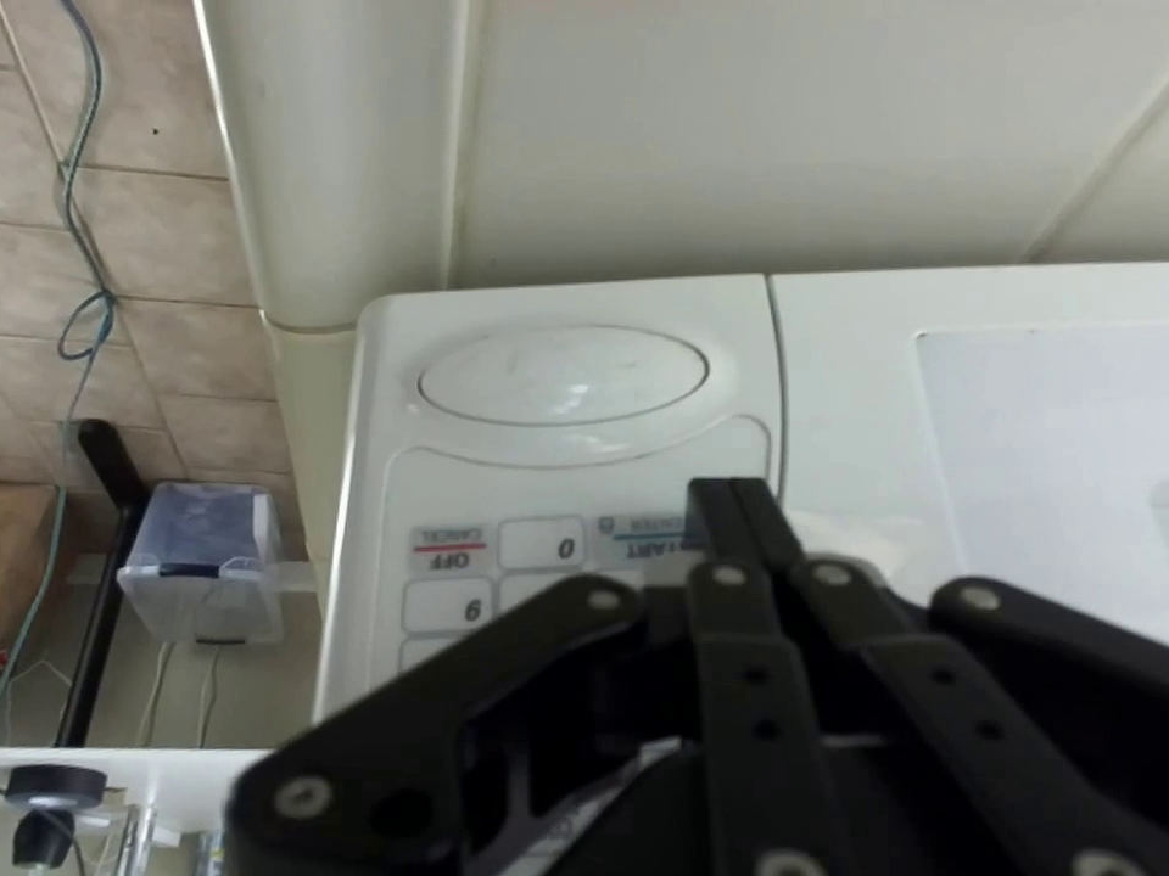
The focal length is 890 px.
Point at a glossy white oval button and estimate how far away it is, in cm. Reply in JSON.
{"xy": [575, 375], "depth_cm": 19.8}
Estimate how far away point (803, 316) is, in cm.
20.6
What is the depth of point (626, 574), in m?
0.17
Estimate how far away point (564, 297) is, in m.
0.21
